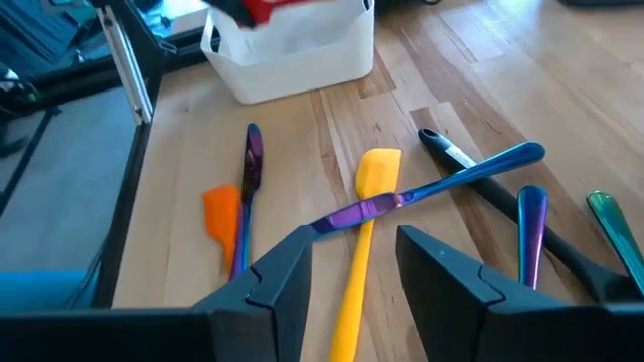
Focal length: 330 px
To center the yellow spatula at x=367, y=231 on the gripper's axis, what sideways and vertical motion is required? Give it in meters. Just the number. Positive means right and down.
(0.022, 0.080)

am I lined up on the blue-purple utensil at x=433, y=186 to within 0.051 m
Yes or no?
No

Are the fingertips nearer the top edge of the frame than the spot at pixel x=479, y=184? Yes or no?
No

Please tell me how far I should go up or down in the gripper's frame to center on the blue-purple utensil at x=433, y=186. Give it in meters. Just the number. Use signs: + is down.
0.045

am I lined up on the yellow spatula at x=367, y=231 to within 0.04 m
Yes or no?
No

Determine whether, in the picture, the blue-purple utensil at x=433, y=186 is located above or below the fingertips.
Above

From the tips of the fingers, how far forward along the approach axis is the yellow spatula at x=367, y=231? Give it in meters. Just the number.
0.144

